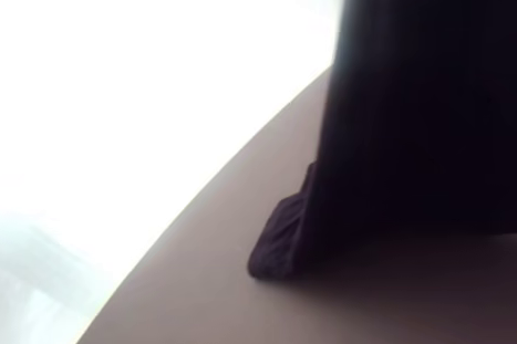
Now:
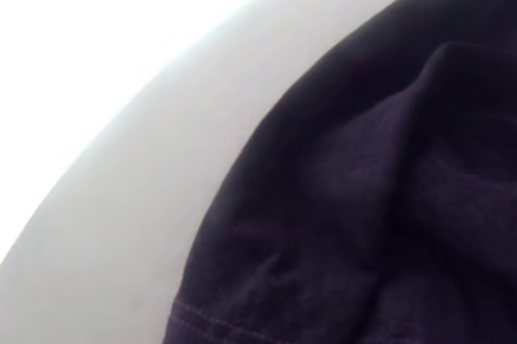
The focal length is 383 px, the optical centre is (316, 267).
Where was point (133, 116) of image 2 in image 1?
[161, 248]
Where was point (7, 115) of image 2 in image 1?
[91, 231]
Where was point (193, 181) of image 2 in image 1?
[183, 294]
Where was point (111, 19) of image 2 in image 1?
[150, 169]
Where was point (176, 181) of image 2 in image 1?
[177, 293]
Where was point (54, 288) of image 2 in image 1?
[120, 337]
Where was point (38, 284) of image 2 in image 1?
[112, 334]
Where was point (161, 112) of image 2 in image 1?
[174, 249]
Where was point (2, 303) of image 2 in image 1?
[92, 341]
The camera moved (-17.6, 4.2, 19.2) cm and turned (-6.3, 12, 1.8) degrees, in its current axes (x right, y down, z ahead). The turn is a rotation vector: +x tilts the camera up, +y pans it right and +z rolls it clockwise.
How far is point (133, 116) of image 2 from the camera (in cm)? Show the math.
In image 1: (161, 248)
Lens distortion: too large to triangulate
Estimated depth: about 24.0 cm
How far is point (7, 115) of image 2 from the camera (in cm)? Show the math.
In image 1: (91, 231)
Lens distortion: too large to triangulate
Estimated depth: about 24.2 cm
